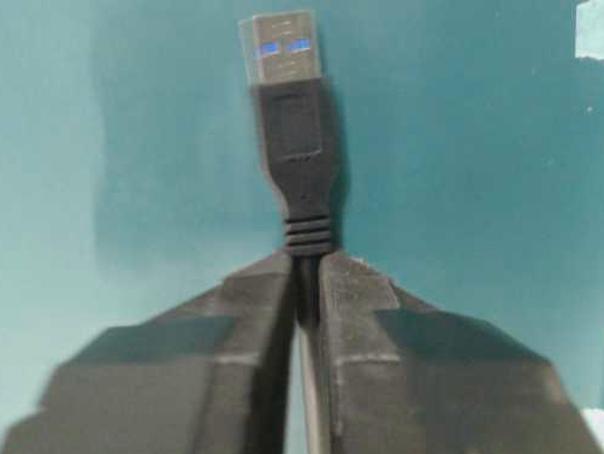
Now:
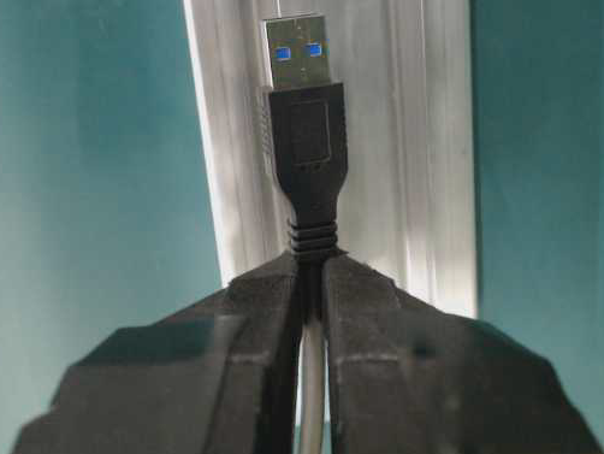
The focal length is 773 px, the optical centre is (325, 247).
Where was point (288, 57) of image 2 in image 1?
moved
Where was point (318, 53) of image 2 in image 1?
moved
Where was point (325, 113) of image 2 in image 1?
moved
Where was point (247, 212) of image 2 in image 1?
out of view
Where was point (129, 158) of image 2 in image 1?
out of view
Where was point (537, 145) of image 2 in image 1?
out of view
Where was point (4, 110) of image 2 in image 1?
out of view
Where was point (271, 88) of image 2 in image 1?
moved
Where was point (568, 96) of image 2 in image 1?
out of view
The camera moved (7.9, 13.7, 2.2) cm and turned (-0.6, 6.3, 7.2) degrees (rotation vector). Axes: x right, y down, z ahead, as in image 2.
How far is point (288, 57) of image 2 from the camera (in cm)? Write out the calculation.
In image 1: it moved, so can't triangulate
Depth by eye ~ 14.9 cm
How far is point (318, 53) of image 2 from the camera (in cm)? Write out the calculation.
In image 1: it moved, so can't triangulate
Depth by eye ~ 15.0 cm
